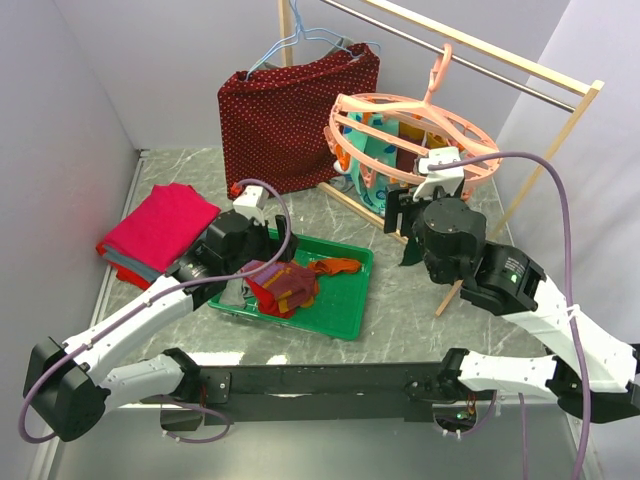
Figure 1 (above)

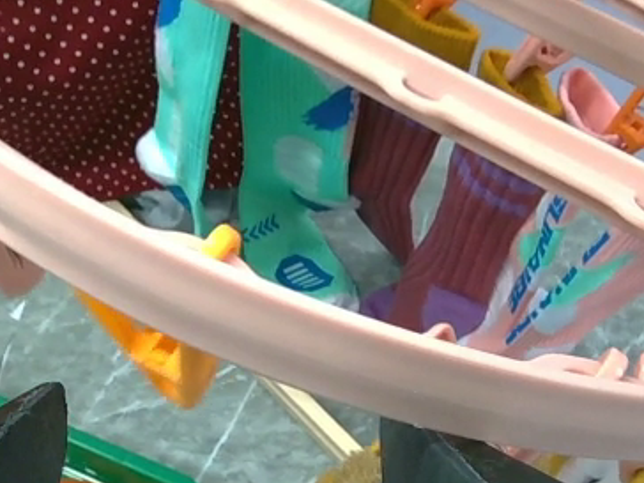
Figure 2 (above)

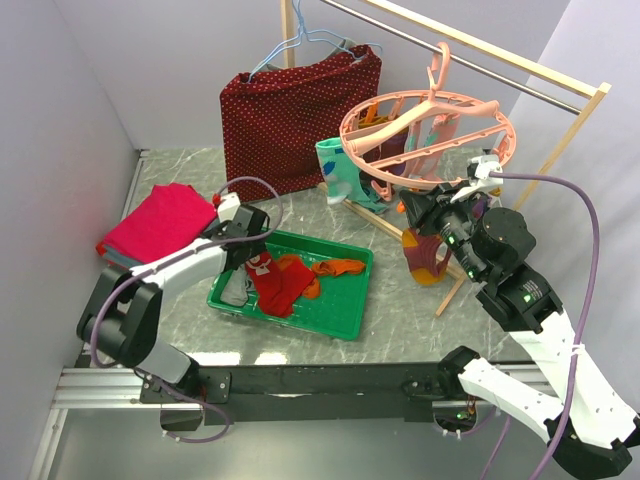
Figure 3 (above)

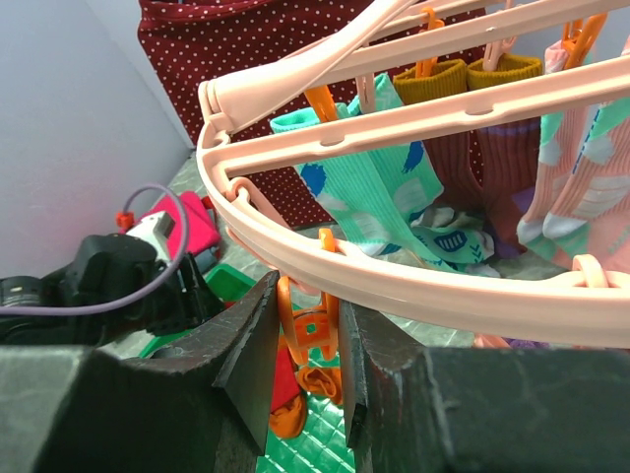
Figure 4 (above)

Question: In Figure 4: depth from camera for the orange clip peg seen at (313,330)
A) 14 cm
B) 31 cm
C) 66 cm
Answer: A

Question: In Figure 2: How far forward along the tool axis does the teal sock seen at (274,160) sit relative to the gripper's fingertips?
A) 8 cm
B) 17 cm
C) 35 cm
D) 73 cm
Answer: C

